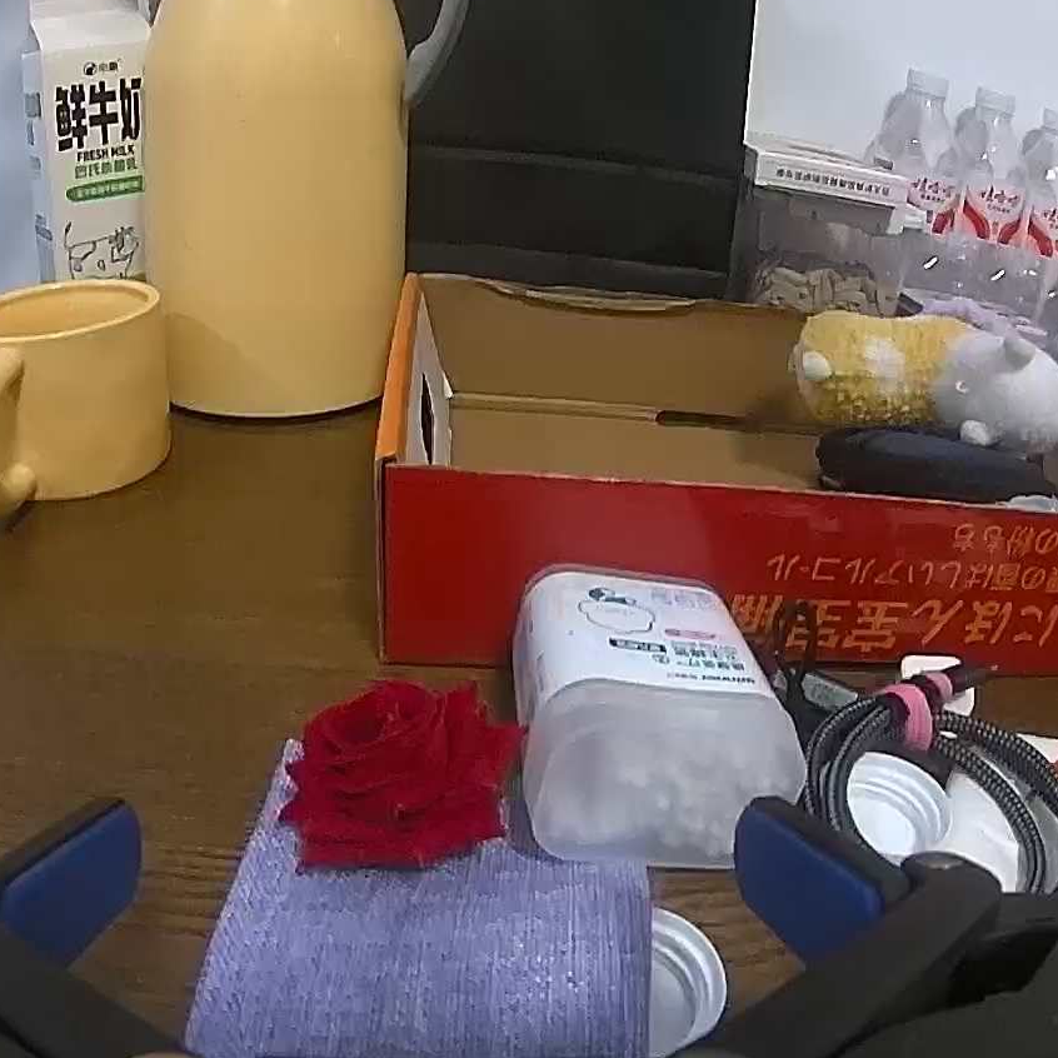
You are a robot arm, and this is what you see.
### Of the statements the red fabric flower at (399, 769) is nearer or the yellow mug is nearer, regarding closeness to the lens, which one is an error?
the yellow mug is nearer

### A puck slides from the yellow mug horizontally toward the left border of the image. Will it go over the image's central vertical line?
no

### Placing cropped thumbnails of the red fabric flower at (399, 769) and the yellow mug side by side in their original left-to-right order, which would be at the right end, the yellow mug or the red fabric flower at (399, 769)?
the red fabric flower

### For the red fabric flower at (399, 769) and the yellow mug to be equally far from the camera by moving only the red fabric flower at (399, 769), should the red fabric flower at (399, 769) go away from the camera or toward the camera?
away from the camera

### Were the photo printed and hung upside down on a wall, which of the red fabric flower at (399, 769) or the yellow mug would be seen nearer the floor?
the yellow mug

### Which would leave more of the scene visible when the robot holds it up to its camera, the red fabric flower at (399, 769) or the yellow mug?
the red fabric flower

